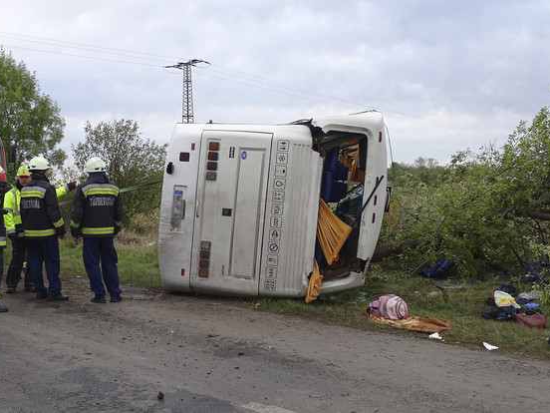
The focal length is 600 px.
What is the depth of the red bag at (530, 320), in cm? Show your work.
Edge pixels: (514, 318), (546, 320)
Physical size ~ 33.8 cm
Size in the image = sqrt((546 - 514)**2 + (320 - 318)**2) = 32 px
Depth = focal length * physical size / size in the image = 600 * 33.8 / 32 = 633.8 cm
